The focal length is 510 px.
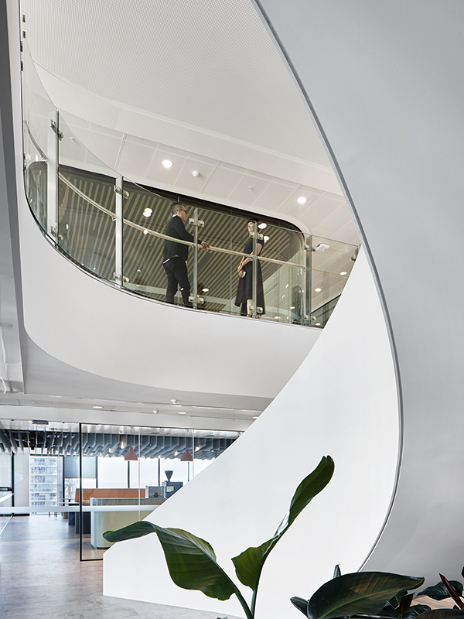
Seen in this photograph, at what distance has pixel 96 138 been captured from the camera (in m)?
7.72

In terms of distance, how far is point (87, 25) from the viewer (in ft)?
18.9

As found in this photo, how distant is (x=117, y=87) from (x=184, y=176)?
224cm

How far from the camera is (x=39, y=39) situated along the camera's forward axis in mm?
5969

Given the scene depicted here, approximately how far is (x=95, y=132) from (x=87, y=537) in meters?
7.70

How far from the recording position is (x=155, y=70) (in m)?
6.29

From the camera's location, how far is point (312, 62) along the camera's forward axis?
58.5 inches

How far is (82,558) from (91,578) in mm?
2167

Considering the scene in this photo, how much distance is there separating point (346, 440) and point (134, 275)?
12.6ft

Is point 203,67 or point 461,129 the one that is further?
point 203,67

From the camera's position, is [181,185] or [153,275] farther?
[181,185]

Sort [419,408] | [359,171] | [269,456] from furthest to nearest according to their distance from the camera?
[269,456] > [419,408] > [359,171]

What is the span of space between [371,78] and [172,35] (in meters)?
5.11

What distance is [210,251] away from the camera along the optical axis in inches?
279

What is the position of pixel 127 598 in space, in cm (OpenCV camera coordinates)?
(-119, 329, 580)

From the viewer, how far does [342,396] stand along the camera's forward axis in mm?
3100

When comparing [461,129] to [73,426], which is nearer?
[461,129]

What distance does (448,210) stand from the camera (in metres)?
1.68

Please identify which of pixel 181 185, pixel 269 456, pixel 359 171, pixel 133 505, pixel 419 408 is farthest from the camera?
pixel 133 505

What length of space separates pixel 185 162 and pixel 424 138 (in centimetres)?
708

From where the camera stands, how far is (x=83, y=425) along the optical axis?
36.1 feet

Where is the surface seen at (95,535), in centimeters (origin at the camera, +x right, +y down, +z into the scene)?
(-272, 449, 1014)

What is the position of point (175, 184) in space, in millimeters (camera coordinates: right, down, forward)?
(-1000, -2197, 8953)
